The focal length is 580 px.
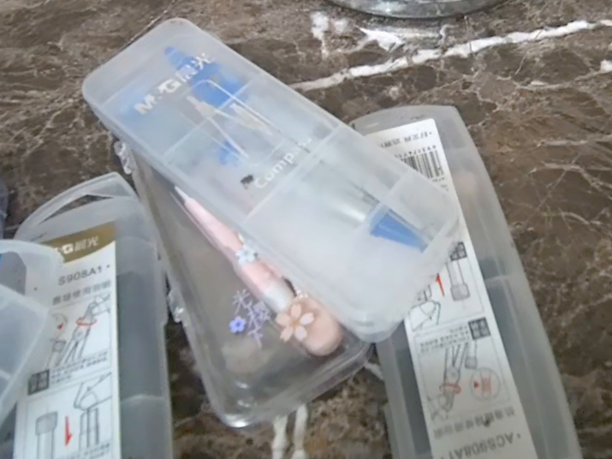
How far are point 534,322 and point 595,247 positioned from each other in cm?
4.4

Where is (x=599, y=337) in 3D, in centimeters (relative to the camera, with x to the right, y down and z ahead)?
(8.7, 3.1, 16.1)

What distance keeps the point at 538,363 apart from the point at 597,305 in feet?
0.122

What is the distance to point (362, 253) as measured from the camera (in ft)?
0.511

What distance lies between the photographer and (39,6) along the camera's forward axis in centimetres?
28.1

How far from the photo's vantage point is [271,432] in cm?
17.2

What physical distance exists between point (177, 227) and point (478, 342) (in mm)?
100

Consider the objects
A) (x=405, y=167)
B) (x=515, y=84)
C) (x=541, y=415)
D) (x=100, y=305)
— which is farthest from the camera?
(x=515, y=84)

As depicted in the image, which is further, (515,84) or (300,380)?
(515,84)

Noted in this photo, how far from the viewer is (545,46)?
220 mm

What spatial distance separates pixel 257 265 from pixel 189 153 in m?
0.036

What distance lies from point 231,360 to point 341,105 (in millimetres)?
99

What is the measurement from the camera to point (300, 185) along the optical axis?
0.165 m

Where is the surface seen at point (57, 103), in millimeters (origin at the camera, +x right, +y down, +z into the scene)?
(-93, -48, 248)

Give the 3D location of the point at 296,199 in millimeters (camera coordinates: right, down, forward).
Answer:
(-1, -8, 164)

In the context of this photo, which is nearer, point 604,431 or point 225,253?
point 604,431

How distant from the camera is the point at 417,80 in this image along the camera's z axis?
0.730ft

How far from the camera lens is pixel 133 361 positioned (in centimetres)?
17.1

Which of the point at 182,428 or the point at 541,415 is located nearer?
the point at 541,415

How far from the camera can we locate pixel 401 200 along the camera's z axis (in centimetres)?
15.6

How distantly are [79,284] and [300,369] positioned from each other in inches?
2.68

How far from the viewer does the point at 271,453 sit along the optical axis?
0.554ft

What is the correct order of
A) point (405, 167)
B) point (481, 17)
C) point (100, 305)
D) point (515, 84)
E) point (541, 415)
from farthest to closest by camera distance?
point (481, 17) > point (515, 84) > point (100, 305) > point (405, 167) > point (541, 415)
